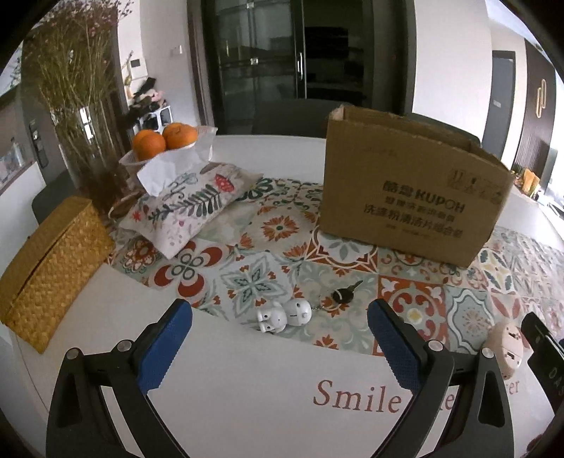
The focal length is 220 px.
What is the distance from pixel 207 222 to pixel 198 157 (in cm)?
11.4

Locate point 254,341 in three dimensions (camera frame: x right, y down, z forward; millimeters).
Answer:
(-24, 96, 188)

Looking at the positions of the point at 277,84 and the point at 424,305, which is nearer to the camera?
the point at 424,305

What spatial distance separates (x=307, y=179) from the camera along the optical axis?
1.338 feet

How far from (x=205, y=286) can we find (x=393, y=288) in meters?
0.217

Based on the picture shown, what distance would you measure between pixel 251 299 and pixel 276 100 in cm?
69.2

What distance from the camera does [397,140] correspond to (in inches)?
6.65

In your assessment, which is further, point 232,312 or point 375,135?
point 232,312

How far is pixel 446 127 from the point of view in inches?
22.15

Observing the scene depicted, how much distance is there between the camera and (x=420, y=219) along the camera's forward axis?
0.210 metres

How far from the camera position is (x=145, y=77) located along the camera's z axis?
1238 millimetres

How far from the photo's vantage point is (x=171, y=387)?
150 mm

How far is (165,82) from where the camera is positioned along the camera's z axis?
129.3 cm

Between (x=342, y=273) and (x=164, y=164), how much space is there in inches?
10.80

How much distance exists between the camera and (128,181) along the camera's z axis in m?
0.482

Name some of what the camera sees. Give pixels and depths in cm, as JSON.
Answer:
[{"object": "white keychain figures", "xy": [284, 315], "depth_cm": 18.6}]

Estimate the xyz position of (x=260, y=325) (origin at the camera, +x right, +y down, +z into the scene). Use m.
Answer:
(-0.018, 0.078, 0.186)

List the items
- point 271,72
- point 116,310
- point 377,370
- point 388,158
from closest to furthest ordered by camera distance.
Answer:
point 377,370 → point 388,158 → point 116,310 → point 271,72
